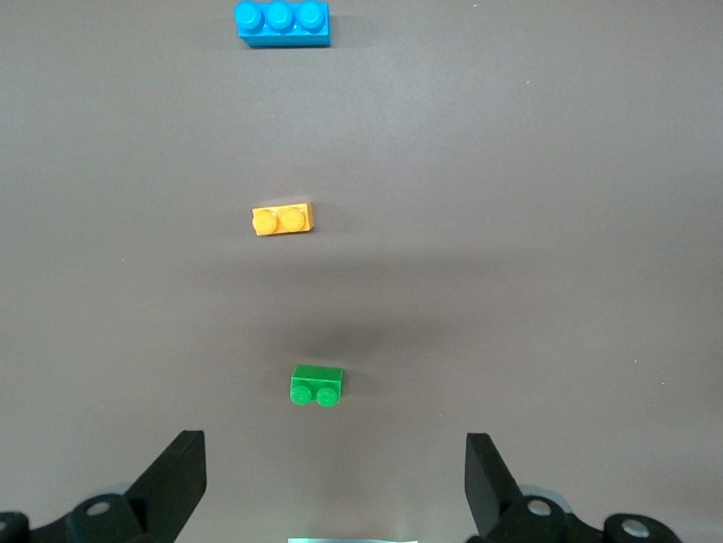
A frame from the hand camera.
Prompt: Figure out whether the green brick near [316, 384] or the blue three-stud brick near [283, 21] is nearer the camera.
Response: the blue three-stud brick

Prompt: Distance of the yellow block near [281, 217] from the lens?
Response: 51.0 centimeters

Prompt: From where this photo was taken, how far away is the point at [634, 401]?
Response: 59.5 centimeters

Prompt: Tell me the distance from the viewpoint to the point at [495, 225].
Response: 54.0 centimeters

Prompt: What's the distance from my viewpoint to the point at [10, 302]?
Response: 57.7 centimeters

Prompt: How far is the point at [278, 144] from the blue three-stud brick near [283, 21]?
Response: 13.1 centimeters

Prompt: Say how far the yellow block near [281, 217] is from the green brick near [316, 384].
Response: 21.0 centimeters

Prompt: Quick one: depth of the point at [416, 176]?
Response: 52.8 centimeters

